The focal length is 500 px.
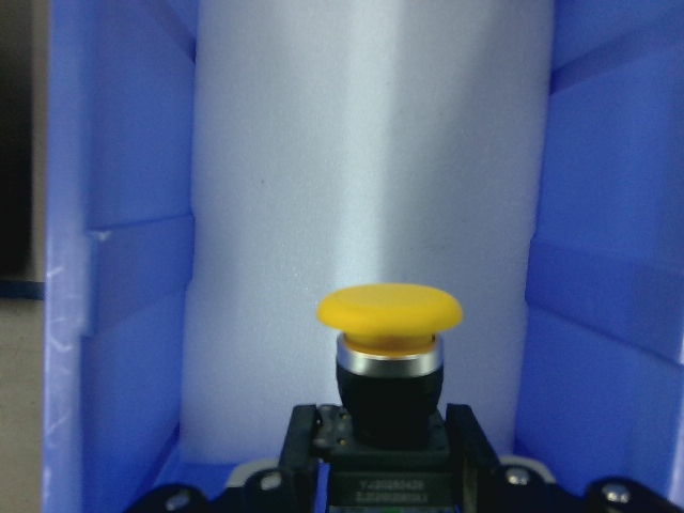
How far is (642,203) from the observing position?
0.179 metres

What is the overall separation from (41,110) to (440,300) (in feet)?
0.787

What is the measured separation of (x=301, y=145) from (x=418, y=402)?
0.148 m

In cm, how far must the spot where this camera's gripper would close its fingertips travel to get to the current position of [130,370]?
9.2

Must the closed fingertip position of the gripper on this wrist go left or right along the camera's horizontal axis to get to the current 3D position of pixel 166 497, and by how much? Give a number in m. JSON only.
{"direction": "left", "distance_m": 0.049}

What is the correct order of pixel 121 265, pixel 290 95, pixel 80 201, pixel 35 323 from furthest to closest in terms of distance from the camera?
1. pixel 35 323
2. pixel 290 95
3. pixel 121 265
4. pixel 80 201

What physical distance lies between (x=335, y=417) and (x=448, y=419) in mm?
34

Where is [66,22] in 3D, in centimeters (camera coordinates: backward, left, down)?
(-13.0, 7.3, -6.2)

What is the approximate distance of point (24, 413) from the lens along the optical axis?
0.908 ft

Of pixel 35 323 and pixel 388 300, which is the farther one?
pixel 35 323

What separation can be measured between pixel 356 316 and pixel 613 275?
0.381 feet

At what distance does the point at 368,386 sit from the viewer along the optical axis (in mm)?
136

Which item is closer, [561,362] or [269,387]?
[561,362]

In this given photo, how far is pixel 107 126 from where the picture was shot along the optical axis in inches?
5.72

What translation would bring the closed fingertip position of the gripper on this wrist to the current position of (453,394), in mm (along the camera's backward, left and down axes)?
(-102, -46, 15)

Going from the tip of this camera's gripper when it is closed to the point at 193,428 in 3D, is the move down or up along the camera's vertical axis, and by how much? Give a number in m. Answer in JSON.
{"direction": "down", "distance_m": 0.030}

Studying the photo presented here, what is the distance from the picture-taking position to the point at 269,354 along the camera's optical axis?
0.832ft

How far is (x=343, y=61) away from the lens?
241mm

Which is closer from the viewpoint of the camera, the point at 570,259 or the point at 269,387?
the point at 570,259

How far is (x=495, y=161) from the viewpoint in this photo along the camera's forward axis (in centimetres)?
25.1

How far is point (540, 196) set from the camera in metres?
0.253

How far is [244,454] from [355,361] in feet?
0.500

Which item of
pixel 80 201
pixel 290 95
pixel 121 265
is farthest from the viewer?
pixel 290 95

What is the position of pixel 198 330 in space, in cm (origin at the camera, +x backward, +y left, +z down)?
(-24.9, 7.3, 3.7)

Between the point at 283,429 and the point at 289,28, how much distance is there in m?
0.200

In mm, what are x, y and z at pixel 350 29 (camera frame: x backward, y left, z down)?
(-240, -3, -110)

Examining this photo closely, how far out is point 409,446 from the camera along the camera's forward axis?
13.6cm
